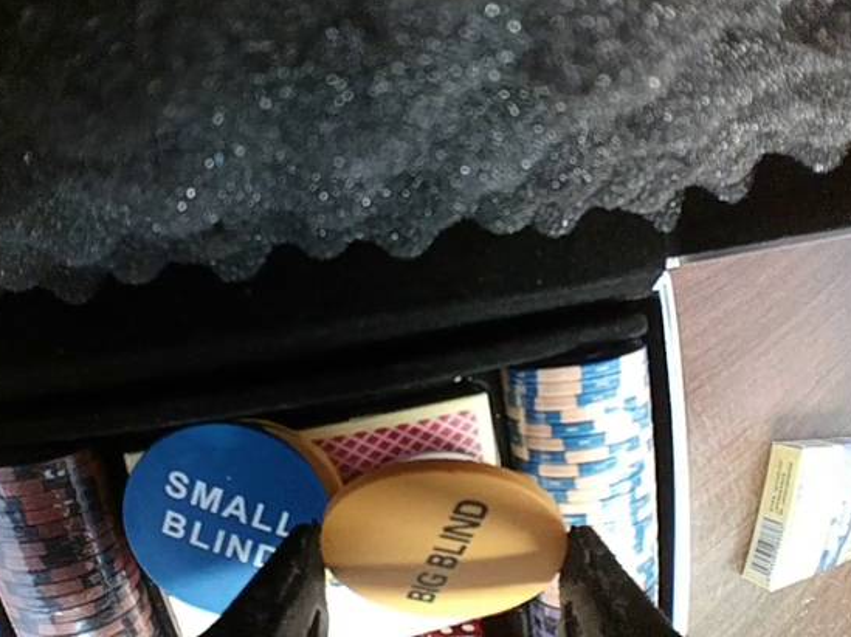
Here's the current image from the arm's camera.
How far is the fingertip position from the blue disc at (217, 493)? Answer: 4.8 cm.
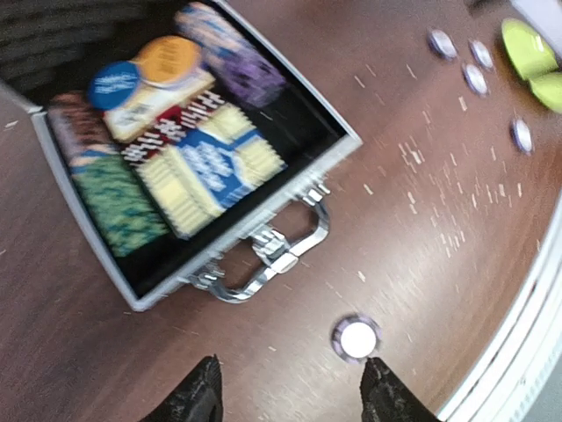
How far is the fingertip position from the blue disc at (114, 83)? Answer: 24.7 cm.
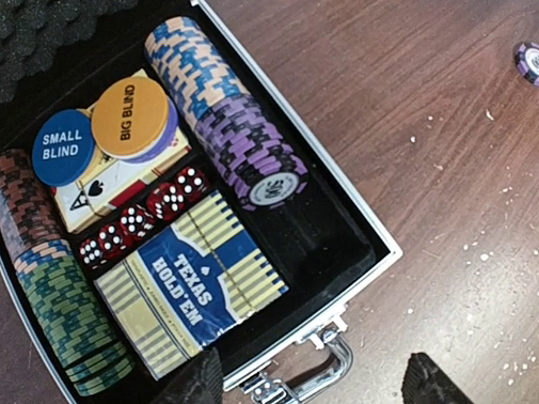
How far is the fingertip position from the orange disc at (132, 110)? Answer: 16.5 cm.
